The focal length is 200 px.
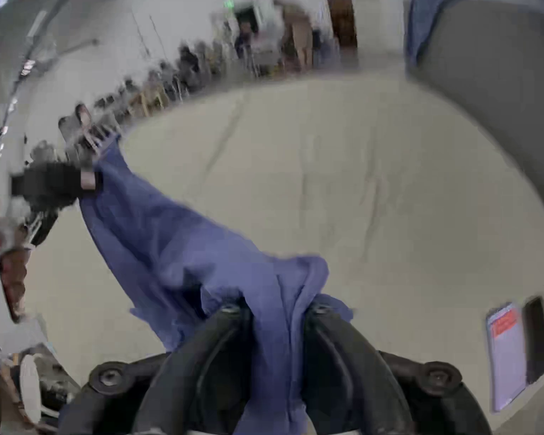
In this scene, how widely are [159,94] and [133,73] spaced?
12.265 feet

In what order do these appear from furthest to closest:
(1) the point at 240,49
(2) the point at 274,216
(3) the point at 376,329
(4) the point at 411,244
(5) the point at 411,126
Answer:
(1) the point at 240,49 → (5) the point at 411,126 → (2) the point at 274,216 → (4) the point at 411,244 → (3) the point at 376,329

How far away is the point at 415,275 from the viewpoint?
24.0 cm

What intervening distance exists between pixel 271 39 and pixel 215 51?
2620 mm

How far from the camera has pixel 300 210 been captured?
36.4cm

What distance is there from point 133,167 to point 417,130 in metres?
1.047

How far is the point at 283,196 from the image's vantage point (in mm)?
397

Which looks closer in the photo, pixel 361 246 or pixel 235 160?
pixel 361 246

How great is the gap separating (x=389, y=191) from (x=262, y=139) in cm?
38.3

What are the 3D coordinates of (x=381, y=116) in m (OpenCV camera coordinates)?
(0.352, -0.326, 0.535)

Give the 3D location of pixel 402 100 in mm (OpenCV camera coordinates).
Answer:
(517, -467, 604)

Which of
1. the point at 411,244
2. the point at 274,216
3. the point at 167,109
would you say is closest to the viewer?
the point at 411,244

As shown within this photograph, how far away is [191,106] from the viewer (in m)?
1.117

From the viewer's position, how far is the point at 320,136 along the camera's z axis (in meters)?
0.512

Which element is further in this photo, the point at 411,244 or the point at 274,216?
the point at 274,216

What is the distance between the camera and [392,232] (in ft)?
0.962

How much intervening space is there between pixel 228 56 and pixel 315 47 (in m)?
2.651

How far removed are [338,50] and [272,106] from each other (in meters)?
5.766

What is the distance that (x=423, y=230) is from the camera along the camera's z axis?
0.278m

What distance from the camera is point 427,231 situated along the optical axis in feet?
0.901

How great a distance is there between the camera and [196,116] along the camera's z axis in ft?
3.013

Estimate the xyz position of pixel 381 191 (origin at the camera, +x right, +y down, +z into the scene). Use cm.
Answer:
(21.1, -5.0, 34.9)
